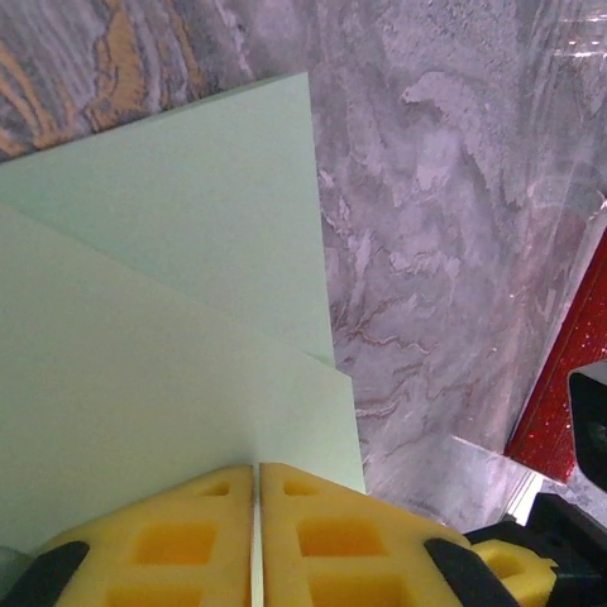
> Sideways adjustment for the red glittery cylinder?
23.6 cm right
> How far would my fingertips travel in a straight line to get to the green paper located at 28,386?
5.2 cm
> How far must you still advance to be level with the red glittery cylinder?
22.8 cm
